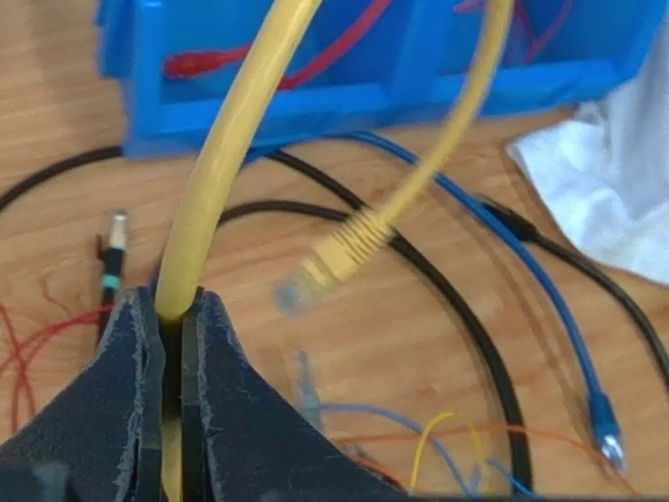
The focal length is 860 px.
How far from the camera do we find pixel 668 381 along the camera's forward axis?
537 mm

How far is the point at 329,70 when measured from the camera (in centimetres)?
49.3

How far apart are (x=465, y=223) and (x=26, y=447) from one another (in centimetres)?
45.8

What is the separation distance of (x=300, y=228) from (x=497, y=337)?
0.416 ft

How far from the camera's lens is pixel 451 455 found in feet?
1.552

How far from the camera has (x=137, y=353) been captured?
10.8 centimetres

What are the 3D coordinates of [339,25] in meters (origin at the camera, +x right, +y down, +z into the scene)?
(0.001, -0.125, 0.475)

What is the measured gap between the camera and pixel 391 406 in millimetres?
469

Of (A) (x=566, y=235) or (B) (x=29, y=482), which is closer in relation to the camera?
(B) (x=29, y=482)

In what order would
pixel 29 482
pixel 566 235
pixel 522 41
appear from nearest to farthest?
pixel 29 482
pixel 566 235
pixel 522 41

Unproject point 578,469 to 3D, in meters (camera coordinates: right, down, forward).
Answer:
(0.128, 0.118, 0.500)

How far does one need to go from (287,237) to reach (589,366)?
0.176m

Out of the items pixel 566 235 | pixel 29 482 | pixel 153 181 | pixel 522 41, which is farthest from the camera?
pixel 522 41

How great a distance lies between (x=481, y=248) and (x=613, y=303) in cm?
8.8

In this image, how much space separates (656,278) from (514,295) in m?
0.091

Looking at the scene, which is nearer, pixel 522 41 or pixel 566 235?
pixel 566 235

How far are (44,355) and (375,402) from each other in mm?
175

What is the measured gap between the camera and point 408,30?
1.428 ft

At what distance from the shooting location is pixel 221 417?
9.0 centimetres

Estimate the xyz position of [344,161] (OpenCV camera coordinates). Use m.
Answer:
(0.003, -0.052, 0.505)

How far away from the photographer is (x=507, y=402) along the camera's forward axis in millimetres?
489

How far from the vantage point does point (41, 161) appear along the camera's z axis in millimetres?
434

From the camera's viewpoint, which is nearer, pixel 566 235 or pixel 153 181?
pixel 153 181
